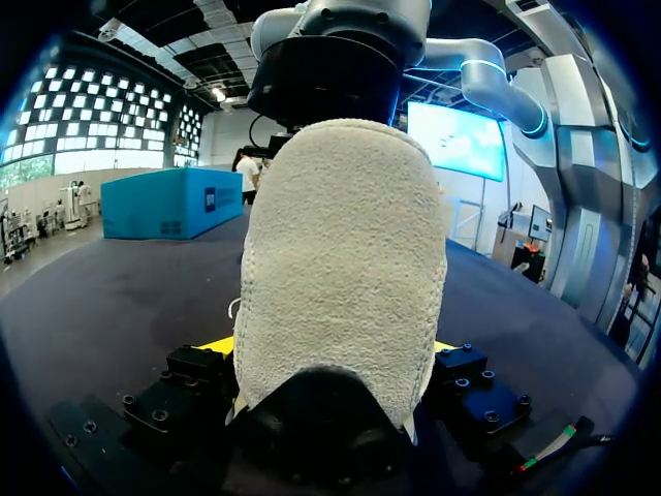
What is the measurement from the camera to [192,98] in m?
4.338

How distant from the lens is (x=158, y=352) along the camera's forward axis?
0.344 ft

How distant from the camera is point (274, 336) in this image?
0.206ft

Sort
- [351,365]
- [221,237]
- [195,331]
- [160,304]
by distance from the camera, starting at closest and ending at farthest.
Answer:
[351,365], [195,331], [160,304], [221,237]

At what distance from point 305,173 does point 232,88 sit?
6961 millimetres

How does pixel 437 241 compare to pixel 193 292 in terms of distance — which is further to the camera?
pixel 193 292

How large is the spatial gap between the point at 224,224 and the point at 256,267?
1.679 feet

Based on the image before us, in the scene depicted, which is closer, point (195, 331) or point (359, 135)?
point (359, 135)

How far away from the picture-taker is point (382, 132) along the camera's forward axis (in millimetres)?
65

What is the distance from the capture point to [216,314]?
0.163 m

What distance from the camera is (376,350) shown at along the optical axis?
60 millimetres

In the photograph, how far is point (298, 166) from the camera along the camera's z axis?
65 millimetres

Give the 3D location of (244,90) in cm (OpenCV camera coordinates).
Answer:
(-245.2, -474.2, 471.0)

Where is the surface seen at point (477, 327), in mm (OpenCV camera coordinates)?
(143, 71, 165)

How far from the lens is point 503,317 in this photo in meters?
0.176

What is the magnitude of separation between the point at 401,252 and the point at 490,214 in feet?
12.072

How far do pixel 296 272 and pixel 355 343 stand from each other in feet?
0.090

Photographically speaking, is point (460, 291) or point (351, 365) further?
point (460, 291)

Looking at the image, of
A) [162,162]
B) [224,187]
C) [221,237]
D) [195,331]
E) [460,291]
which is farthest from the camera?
[162,162]

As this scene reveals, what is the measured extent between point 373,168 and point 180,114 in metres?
7.086

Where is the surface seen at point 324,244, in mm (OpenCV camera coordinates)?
(-1, -3, 63)

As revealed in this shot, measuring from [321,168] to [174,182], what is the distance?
15.48 inches

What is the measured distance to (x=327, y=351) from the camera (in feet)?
0.198
